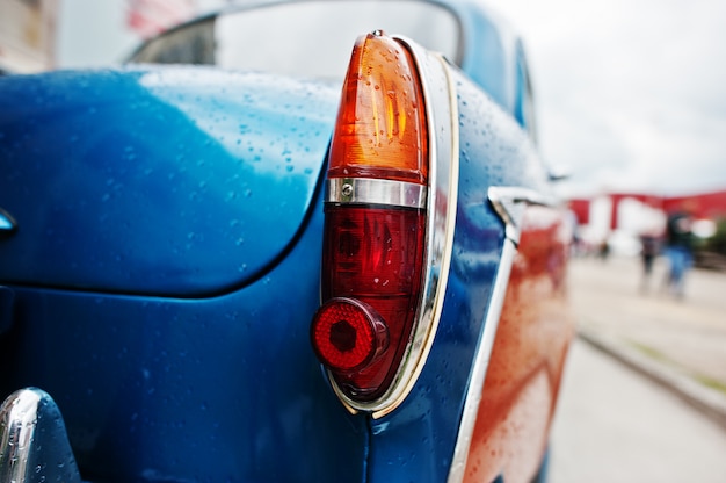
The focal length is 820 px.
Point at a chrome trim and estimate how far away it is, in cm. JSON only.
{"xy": [436, 228], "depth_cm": 67.3}
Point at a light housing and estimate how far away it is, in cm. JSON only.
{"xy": [387, 220], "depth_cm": 66.0}
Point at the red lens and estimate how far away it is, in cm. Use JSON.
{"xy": [376, 279], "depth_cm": 66.3}
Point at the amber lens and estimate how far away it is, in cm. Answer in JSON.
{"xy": [380, 116], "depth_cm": 67.0}
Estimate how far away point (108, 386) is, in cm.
73.9
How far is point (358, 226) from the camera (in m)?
0.66
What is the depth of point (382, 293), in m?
0.66
